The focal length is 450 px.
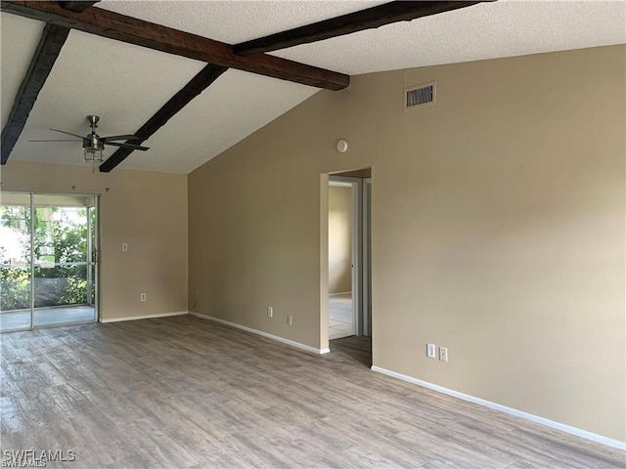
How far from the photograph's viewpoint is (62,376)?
4508 millimetres

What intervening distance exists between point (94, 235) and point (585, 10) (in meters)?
6.98

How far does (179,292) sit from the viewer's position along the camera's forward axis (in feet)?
26.1

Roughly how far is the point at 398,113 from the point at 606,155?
189 cm

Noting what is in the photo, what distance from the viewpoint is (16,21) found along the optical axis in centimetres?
340

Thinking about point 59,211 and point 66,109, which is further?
point 59,211

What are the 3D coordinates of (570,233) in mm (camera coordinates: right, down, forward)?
(1820, -10, 3195)

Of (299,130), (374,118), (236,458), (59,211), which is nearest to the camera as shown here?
(236,458)

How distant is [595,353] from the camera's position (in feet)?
10.1

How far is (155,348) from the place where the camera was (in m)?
5.60

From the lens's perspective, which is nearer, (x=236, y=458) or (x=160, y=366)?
(x=236, y=458)

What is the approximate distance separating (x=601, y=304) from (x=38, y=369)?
5180 millimetres

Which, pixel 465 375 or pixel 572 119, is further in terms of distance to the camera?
pixel 465 375

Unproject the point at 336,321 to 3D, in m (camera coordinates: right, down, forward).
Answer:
(0.38, 1.37, 7.09)

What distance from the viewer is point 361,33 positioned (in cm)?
351

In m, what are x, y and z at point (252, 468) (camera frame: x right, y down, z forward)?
(-0.37, 1.43, 2.76)

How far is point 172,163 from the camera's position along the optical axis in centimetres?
736

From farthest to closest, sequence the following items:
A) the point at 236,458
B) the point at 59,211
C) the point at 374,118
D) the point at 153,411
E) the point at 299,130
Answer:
the point at 59,211 > the point at 299,130 > the point at 374,118 > the point at 153,411 > the point at 236,458

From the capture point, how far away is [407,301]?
4312 millimetres

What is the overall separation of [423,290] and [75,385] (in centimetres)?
337

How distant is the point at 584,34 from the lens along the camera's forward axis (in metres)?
2.88

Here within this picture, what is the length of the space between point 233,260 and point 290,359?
2160 millimetres

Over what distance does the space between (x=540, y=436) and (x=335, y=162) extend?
10.6ft
